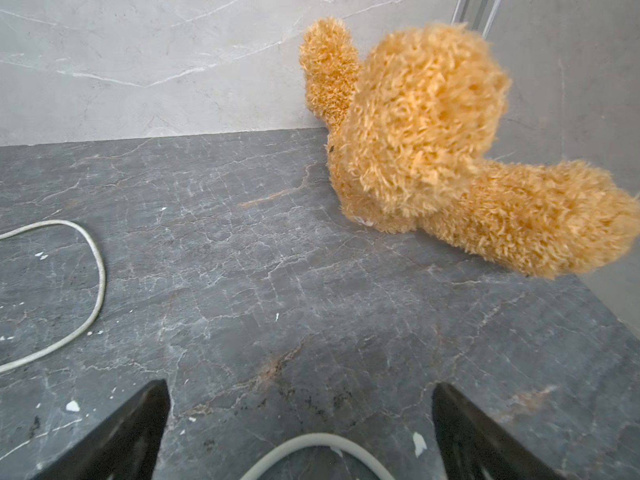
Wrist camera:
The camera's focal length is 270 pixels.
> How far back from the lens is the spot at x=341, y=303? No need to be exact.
213 millimetres.
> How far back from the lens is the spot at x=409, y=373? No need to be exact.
181 millimetres.
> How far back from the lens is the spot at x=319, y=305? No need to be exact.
210 millimetres.
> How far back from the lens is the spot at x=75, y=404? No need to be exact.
155 millimetres.
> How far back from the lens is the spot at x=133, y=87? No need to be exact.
352 millimetres.
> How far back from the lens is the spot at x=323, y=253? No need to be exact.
246 millimetres.
